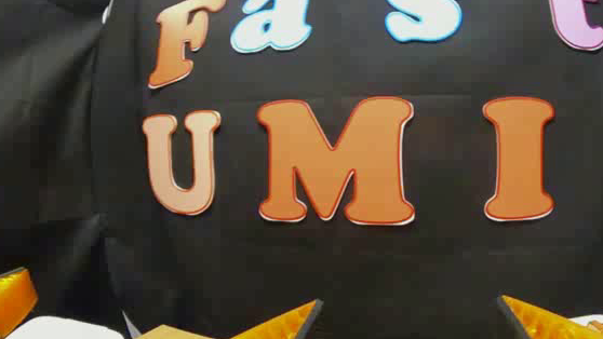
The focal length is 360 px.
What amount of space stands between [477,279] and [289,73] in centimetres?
69.4

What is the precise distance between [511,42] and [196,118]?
0.821 metres

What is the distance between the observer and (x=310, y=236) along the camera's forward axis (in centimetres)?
79.4

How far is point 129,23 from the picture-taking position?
970 millimetres

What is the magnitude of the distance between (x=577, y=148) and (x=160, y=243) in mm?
1138

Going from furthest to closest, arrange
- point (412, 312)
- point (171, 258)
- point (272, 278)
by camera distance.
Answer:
point (171, 258)
point (272, 278)
point (412, 312)

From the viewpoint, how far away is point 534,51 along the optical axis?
2.009 feet

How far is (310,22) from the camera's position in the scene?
80.4cm

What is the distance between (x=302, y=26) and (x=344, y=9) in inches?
4.56

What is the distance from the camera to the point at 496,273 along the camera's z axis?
64.0 centimetres

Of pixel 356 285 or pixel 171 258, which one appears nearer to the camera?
pixel 356 285

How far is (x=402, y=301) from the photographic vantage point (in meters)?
0.716

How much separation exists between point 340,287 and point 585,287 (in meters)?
0.579

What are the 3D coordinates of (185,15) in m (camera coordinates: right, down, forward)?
(-0.389, -0.507, 0.933)

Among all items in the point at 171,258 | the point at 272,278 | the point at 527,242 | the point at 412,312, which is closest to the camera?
the point at 527,242

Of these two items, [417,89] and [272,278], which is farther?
[272,278]

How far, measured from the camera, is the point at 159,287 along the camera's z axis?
956mm

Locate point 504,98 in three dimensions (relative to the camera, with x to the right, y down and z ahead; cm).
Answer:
(42.7, -17.4, 63.9)

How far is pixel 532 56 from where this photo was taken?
0.615 metres

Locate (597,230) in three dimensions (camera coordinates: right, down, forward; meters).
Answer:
(0.632, 0.172, 0.552)

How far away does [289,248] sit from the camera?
815 millimetres

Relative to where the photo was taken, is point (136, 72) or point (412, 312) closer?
point (412, 312)

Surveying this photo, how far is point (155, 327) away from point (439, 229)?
94.7 centimetres
